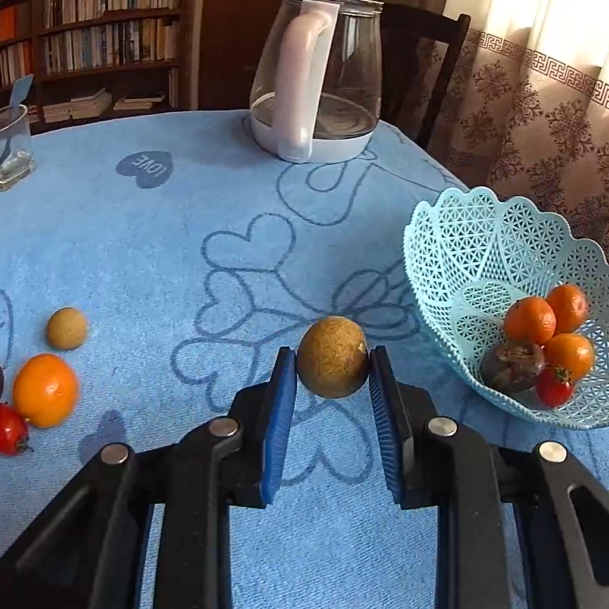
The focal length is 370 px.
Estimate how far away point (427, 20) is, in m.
0.950
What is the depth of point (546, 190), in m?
0.819
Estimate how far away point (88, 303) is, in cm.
20.6
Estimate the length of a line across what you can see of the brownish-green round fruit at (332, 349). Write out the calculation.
Real span ≈ 2.7 cm
Edge pixels: (332, 316), (332, 398)
Span in pixels = 398 − 316 = 82 px
